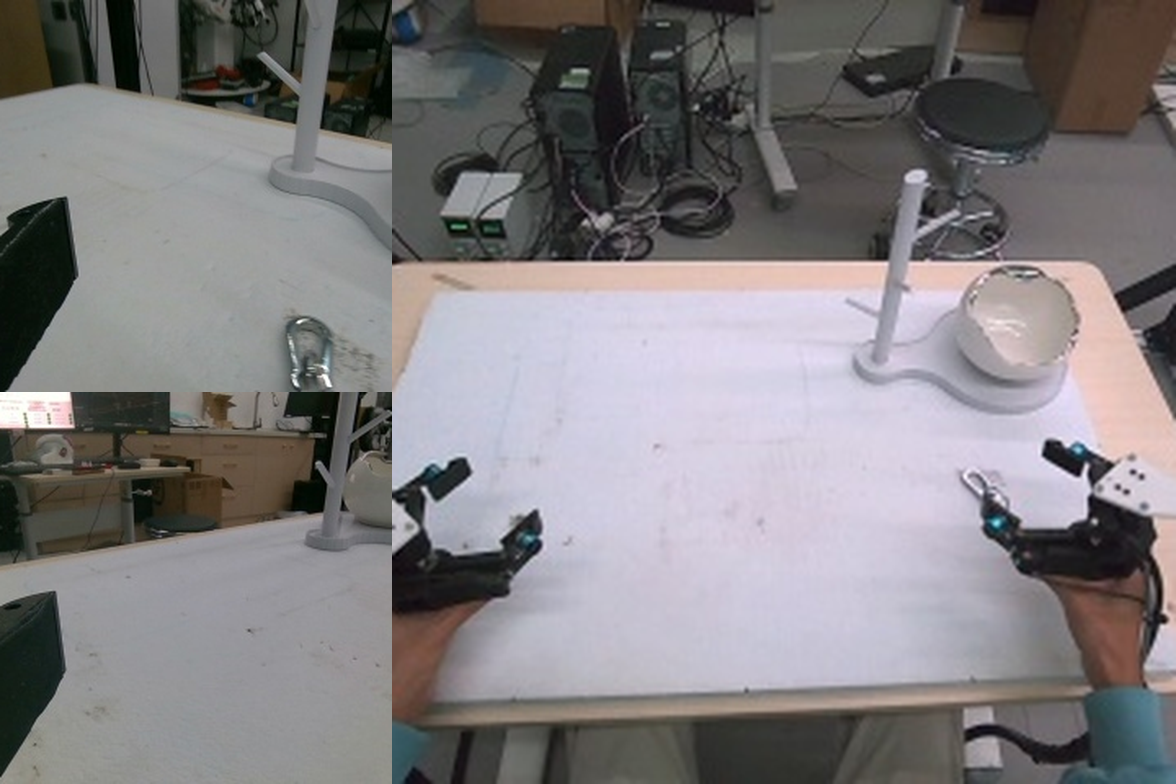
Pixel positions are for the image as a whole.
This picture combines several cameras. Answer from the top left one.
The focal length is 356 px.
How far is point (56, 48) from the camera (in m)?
2.20
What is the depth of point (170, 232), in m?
0.26
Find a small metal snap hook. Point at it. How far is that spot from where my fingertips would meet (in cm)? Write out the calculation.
Where the fingertips would meet: pixel (231, 216), depth ≈ 11.2 cm
Small metal snap hook: pixel (311, 350), depth ≈ 17.3 cm
Ahead = object depth - fingertip depth = 17.3 - 11.2 = 6.1 cm
Right of the fingertips ≈ 4.4 cm
Down from the fingertips ≈ 6.9 cm
Total distance = √(ahead² + right² + down²) = √(6.1² + 4.4² + 6.9²) = 10.2 cm
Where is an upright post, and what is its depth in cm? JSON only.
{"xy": [314, 84], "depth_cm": 28.8}
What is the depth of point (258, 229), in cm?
26.5
